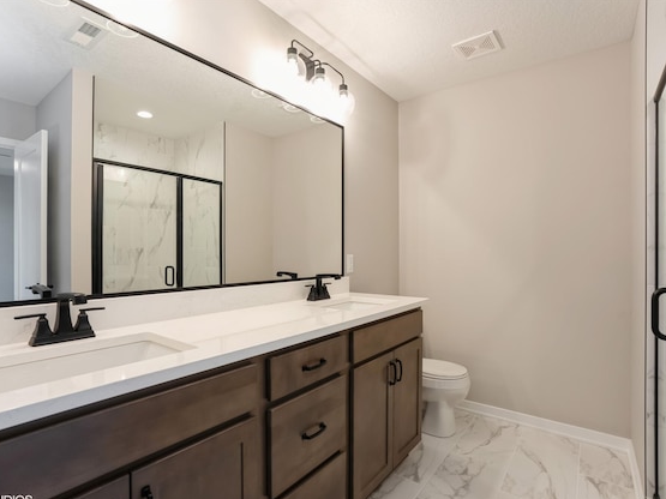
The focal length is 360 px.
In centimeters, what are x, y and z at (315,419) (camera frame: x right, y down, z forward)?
(-6, 59, 126)

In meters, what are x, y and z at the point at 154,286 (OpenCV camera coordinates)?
(-0.68, 0.14, 1.35)

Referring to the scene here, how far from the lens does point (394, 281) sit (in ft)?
9.47

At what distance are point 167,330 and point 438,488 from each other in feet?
4.89

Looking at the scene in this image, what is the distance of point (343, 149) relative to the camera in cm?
234

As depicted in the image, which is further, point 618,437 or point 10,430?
point 618,437

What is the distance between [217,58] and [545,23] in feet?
5.77

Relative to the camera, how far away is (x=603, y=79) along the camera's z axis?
224cm

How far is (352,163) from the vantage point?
2441 mm

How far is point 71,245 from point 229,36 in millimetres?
1160

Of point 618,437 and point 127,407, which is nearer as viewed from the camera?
point 127,407

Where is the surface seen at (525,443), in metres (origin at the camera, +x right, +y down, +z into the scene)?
(1.14, 1.16, 2.20)

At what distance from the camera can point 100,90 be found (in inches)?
49.1

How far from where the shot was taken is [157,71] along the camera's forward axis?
1.41m

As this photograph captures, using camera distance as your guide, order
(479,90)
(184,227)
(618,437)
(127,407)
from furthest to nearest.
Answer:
(479,90) → (618,437) → (184,227) → (127,407)

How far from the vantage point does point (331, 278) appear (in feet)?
7.35

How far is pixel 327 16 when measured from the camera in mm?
1927

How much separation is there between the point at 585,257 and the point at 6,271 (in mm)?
2794

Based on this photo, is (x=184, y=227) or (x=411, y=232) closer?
(x=184, y=227)

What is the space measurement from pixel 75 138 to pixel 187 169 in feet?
1.32

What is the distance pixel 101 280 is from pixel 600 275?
262cm

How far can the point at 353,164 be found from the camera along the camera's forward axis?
8.05 feet

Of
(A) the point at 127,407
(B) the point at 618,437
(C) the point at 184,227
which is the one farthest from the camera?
(B) the point at 618,437
